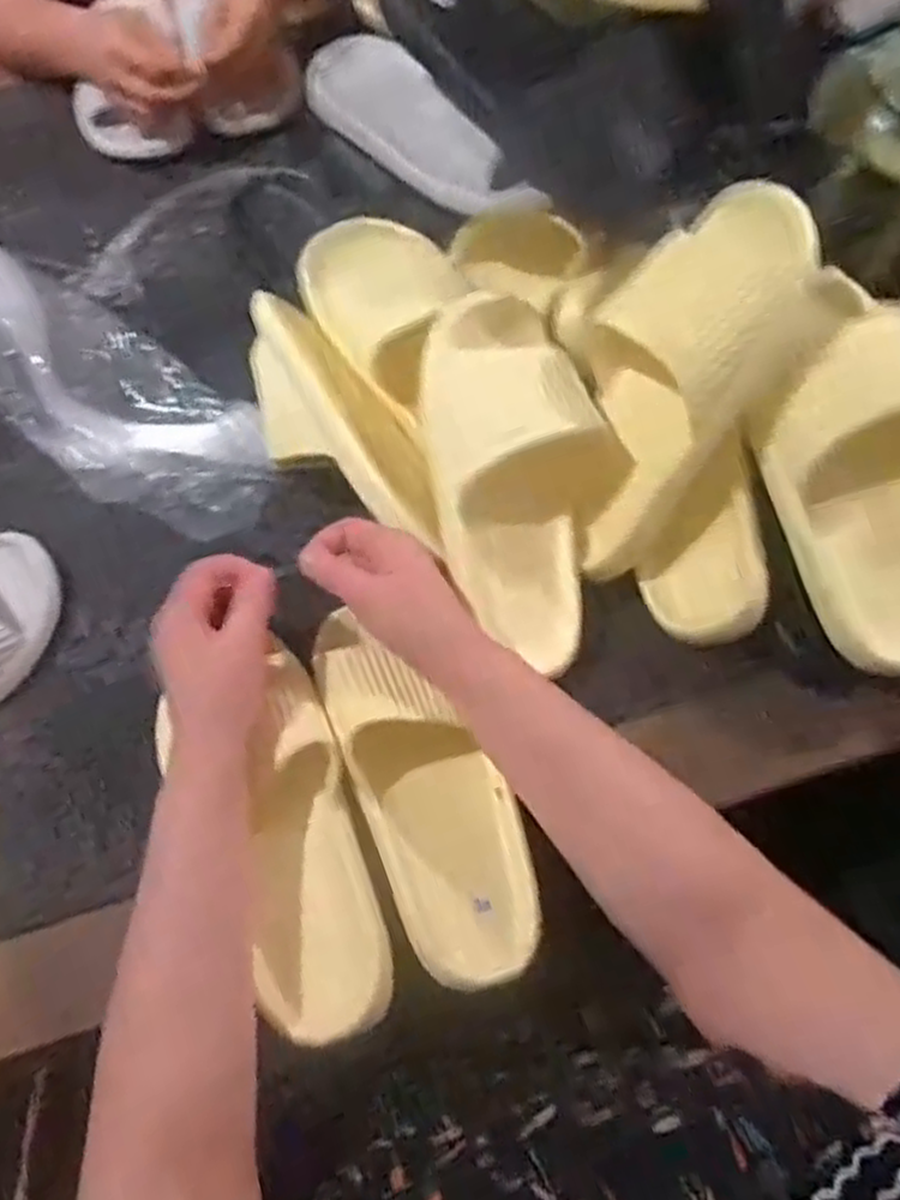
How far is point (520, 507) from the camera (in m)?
0.555
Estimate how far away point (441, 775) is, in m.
0.492
